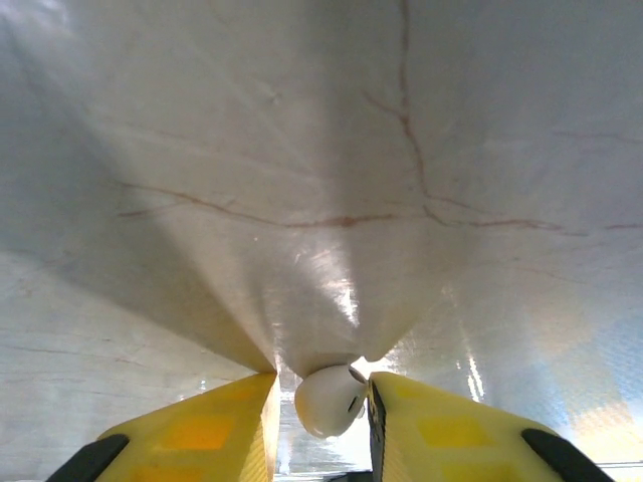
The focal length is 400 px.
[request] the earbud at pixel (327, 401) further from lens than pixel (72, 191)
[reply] yes
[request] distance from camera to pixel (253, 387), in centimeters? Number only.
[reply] 8.0
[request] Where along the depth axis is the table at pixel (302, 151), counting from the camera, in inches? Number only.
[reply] 1.4
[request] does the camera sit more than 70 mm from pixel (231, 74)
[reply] no
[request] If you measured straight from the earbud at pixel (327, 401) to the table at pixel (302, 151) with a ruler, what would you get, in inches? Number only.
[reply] 2.4
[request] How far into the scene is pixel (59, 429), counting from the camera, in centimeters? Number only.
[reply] 11.7
